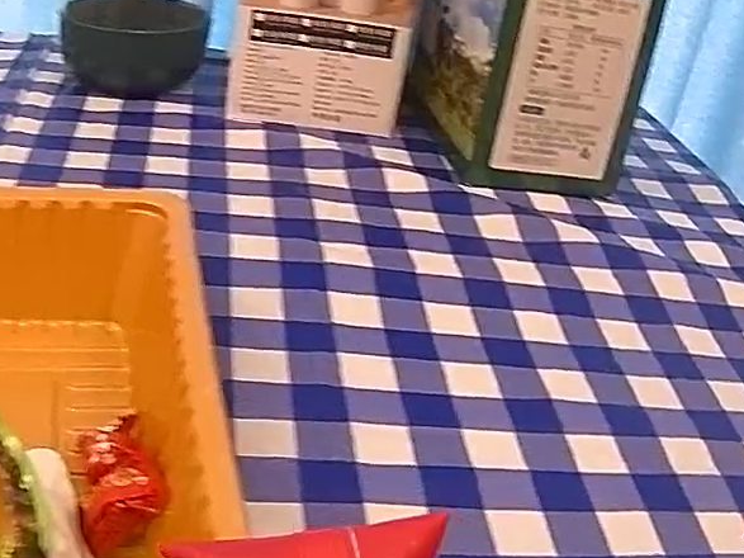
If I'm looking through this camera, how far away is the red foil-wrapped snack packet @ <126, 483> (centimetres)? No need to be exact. approximately 37 cm
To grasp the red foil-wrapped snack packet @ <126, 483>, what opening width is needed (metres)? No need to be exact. approximately 0.03 m
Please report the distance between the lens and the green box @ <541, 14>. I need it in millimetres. approximately 604 mm
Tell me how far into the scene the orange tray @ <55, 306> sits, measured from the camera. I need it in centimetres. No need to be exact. approximately 47 cm
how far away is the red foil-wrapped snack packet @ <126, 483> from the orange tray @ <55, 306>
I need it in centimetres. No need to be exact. approximately 15 cm
